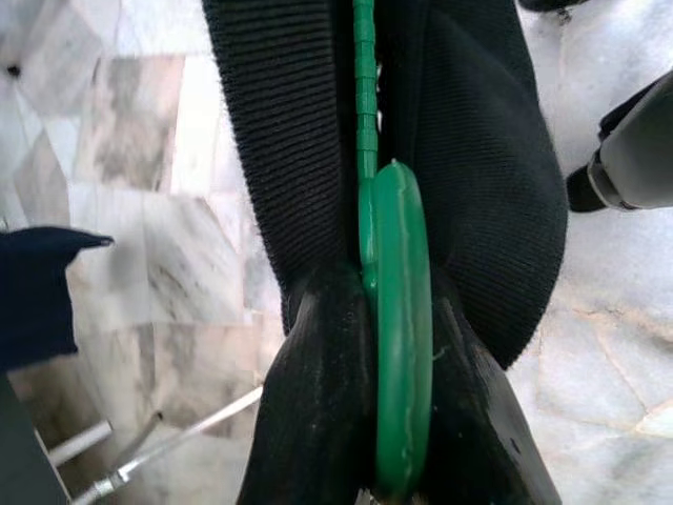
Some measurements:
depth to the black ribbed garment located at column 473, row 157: 4 inches
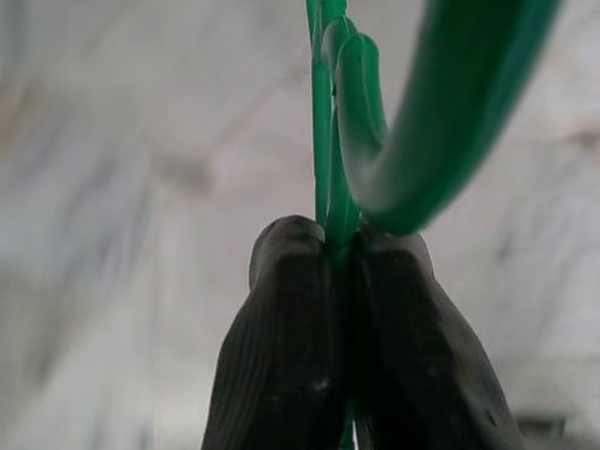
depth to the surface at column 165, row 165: 31 inches
